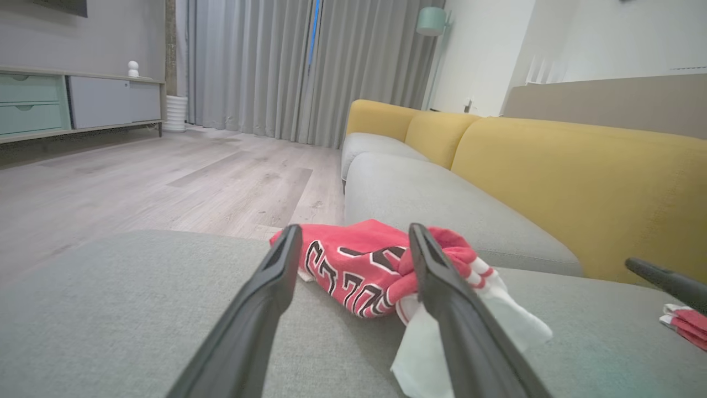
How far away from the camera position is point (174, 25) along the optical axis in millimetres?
2461

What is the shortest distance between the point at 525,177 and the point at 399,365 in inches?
40.01

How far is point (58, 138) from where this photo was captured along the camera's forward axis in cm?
182.4

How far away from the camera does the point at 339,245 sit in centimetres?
31.9

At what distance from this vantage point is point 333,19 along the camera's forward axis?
3045 mm

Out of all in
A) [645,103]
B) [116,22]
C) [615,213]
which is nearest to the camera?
[615,213]

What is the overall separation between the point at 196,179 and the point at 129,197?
0.40 metres

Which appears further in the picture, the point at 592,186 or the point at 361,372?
the point at 592,186

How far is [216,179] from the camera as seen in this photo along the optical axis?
1658mm

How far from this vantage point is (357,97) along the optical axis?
10.967ft

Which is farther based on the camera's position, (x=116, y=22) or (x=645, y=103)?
(x=116, y=22)

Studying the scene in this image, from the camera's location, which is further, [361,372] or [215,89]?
[215,89]

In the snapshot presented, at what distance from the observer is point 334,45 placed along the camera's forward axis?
313.8 cm

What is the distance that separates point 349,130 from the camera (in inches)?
109.04

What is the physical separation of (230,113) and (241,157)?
141.9 centimetres

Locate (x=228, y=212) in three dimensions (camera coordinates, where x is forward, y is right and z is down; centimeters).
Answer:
(127.6, -59.1, 0.6)

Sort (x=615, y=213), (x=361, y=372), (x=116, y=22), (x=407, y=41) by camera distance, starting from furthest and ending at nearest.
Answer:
1. (x=407, y=41)
2. (x=116, y=22)
3. (x=615, y=213)
4. (x=361, y=372)

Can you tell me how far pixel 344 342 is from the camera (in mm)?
248

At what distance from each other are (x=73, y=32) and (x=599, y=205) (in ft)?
9.93

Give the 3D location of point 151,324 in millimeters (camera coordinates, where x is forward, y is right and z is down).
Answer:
(232, -179, 100)

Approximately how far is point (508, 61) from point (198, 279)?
82.38 inches

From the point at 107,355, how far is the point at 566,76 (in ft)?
7.16

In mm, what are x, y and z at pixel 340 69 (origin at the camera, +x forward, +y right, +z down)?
(3231, -159, -1708)
